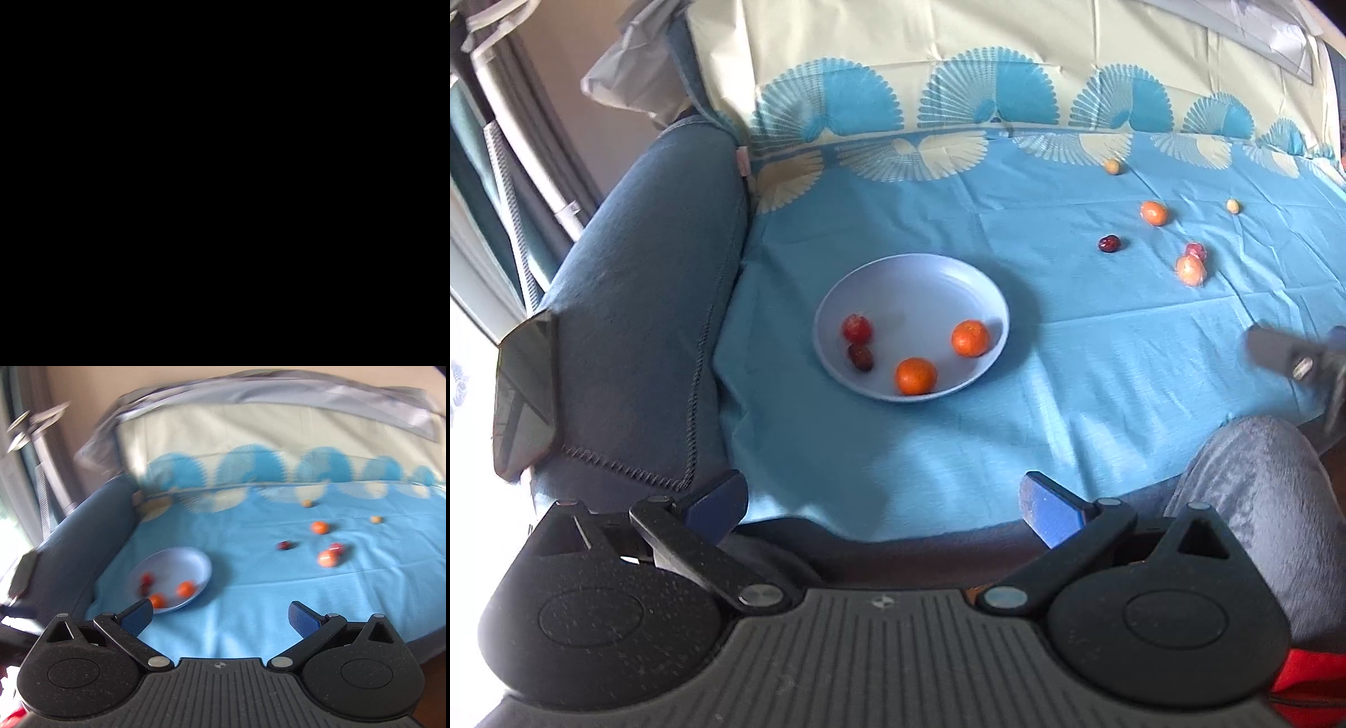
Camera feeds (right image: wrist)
Between the point at (997, 476) and the point at (635, 183), which is nearer the lens? Answer in a sentence.
=> The nearer to the camera, of the point at (635, 183) and the point at (997, 476), is the point at (997, 476).
At what distance from the camera does the cloth at (1094, 358) appear? Answer in a sentence.
=> In camera coordinates, the cloth at (1094, 358) has a depth of 15.1 inches.
Is it the case that the point at (861, 93) is closer to the camera than the point at (1177, 321)?
=> No.
